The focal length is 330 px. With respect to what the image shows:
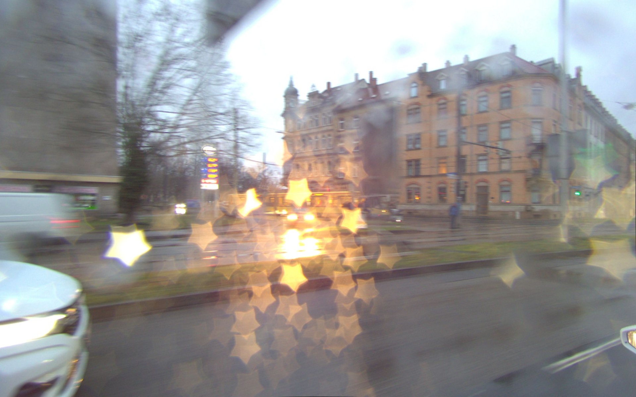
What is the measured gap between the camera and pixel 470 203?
38991mm

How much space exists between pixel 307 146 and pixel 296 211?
3263 cm

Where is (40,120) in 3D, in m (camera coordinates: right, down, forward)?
(-27.28, -7.55, 31.83)

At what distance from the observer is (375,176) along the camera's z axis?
7690 mm

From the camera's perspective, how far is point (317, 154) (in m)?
54.4

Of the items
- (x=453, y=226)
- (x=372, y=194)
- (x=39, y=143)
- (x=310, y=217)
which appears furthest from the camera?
(x=39, y=143)

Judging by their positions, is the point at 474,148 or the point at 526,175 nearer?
the point at 526,175

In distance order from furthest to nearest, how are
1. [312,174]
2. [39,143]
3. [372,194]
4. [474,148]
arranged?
1. [312,174]
2. [474,148]
3. [39,143]
4. [372,194]

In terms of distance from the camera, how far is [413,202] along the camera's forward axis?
142ft

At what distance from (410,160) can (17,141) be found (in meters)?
42.5

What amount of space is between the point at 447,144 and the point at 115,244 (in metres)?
36.5

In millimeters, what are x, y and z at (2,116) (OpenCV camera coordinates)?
(-29203, -7472, 29987)

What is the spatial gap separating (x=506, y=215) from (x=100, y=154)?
1775 inches

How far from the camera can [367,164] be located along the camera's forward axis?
8.20 meters

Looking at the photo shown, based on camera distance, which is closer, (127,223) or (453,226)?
(127,223)

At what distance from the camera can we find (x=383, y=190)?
7665 mm

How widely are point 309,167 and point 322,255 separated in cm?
4882

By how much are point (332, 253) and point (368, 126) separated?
315cm

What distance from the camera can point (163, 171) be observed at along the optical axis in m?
24.1

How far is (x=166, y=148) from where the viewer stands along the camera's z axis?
22.3 m

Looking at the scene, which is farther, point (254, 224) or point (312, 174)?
point (312, 174)

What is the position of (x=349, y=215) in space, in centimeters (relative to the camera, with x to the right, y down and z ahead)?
(209, 98, 2321)

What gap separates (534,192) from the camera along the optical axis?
36.1 m
